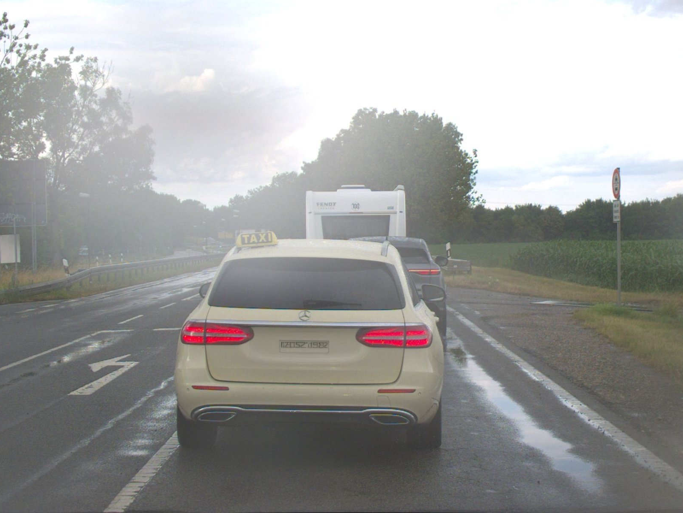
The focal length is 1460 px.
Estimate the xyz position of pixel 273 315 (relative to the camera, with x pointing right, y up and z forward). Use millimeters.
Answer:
(-426, -367, 9180)

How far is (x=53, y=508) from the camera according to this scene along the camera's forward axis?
8.23 metres

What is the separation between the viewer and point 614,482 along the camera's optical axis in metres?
9.20

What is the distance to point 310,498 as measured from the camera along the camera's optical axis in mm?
8970

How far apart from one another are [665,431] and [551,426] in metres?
1.14

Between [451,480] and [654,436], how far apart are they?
10.2ft

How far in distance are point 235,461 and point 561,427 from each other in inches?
132

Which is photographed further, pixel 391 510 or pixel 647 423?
pixel 647 423

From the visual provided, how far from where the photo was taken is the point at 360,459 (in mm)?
9448

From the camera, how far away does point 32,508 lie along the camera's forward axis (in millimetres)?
8243

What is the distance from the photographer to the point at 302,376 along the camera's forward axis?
9.14m

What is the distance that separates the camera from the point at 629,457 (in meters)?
10.1

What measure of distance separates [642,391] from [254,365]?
24.0ft

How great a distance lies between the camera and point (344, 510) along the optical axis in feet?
26.9

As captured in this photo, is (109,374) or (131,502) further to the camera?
(109,374)

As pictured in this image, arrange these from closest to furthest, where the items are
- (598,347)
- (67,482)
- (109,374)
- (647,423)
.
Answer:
1. (67,482)
2. (647,423)
3. (109,374)
4. (598,347)

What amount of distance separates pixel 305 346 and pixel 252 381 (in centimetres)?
39

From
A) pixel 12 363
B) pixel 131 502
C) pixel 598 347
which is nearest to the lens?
pixel 131 502

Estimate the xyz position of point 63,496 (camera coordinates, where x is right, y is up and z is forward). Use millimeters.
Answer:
(-1645, -1407, 8667)

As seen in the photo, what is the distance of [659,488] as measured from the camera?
8817 millimetres

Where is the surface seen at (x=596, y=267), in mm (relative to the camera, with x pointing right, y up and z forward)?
(10847, -455, 62027)

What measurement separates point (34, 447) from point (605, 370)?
8.74m

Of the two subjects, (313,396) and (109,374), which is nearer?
(313,396)
